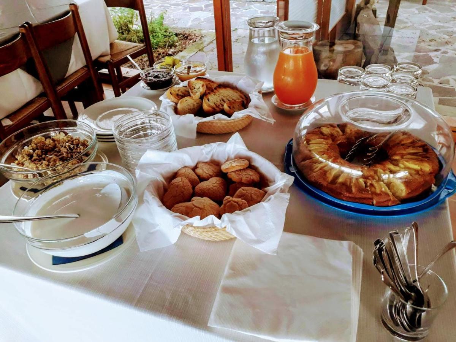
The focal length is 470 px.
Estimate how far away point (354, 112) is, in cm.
109.1
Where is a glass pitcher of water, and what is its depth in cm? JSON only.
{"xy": [262, 50], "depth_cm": 133.4}
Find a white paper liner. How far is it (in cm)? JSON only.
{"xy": [235, 223], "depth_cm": 83.7}
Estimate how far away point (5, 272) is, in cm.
89.8
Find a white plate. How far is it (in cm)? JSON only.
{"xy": [82, 263], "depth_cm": 87.8}
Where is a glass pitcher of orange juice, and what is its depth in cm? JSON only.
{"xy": [295, 65], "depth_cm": 121.4}
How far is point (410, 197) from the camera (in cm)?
93.7
